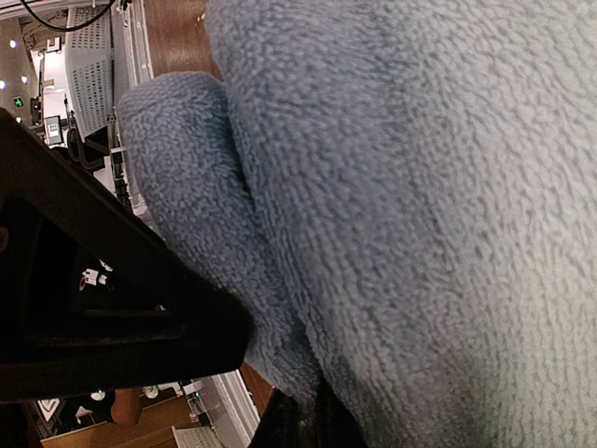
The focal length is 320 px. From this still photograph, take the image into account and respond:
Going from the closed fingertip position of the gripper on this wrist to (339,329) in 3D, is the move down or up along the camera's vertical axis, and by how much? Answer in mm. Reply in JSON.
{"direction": "up", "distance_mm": 31}

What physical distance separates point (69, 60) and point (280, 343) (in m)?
0.71

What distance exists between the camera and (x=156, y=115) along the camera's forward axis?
0.225 ft

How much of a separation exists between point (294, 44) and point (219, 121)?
3.0cm

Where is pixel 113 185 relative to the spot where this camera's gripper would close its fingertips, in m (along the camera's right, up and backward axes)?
(-0.592, 0.169, -0.768)

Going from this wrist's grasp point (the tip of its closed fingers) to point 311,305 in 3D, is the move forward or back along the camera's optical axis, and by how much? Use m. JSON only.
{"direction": "back", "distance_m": 0.021}

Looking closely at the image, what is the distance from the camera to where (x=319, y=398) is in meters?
0.08

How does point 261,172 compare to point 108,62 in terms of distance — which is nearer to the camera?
point 261,172

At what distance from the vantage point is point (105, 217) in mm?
56

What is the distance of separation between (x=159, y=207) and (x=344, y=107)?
0.05 meters

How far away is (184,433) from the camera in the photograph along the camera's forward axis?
0.65 meters

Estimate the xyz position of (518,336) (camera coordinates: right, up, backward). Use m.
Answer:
(0.038, -0.020, -0.045)

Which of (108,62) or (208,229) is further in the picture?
(108,62)

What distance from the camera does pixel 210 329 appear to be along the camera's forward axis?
0.07 m

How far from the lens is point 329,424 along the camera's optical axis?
0.07 meters

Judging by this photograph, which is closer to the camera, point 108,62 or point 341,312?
point 341,312

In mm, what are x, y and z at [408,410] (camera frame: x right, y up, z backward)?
(24, -44, -62)

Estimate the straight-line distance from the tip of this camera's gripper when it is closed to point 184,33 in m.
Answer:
0.18

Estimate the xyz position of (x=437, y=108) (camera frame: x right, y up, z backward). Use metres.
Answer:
(0.023, 0.019, -0.047)

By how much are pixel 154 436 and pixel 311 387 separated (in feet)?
9.05

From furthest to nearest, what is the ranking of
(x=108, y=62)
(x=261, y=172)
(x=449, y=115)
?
(x=108, y=62)
(x=261, y=172)
(x=449, y=115)

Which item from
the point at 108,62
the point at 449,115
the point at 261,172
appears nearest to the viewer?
the point at 449,115

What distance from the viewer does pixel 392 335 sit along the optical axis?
0.06m

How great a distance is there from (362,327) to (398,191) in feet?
0.09

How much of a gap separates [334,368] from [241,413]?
0.27 metres

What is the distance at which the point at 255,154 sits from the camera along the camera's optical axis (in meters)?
0.07

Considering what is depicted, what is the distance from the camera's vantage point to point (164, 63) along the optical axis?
0.19 metres
